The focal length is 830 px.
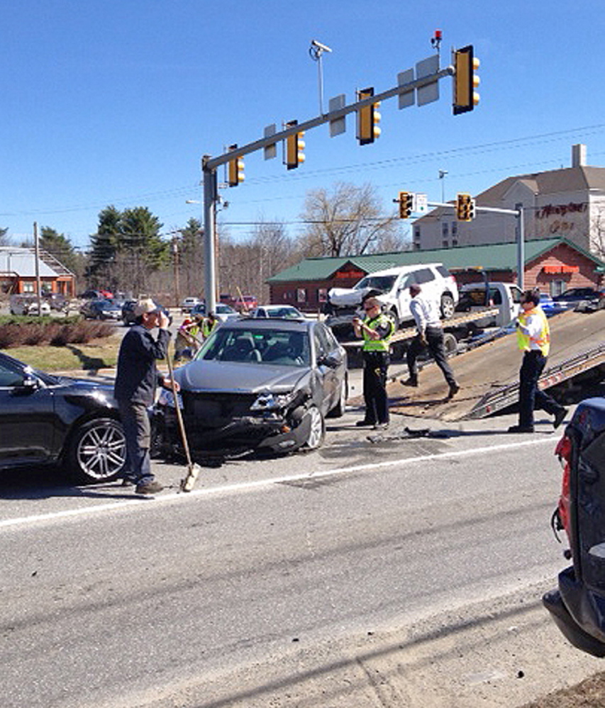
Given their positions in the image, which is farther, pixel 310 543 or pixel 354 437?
pixel 354 437

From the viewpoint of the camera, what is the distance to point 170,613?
4.97 m

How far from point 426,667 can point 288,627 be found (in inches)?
35.0

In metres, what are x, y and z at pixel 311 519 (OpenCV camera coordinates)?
(0.07, 1.40, 7.00)

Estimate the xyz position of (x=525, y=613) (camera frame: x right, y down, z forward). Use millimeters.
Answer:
(1331, 1552, 4957)

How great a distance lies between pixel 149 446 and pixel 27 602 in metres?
2.90

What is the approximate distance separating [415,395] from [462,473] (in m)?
4.93

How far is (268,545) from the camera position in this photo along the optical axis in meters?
6.29

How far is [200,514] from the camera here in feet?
23.5

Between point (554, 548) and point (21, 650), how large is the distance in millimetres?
3810

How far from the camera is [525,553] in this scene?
6.09 metres

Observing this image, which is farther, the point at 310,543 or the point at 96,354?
the point at 96,354

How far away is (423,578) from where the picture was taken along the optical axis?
5559mm

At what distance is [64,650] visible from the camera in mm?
4461

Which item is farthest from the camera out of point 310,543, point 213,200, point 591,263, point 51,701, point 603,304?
point 591,263

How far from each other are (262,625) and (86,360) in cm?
1767

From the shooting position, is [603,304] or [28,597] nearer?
[28,597]

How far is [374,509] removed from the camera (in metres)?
7.32

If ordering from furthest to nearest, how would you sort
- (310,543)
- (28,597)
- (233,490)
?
(233,490) > (310,543) > (28,597)

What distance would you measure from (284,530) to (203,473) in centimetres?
228

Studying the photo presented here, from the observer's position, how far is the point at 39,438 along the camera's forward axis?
26.1 ft

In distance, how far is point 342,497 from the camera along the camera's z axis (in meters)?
7.79

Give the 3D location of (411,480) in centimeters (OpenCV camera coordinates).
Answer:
(111, 130, 851)
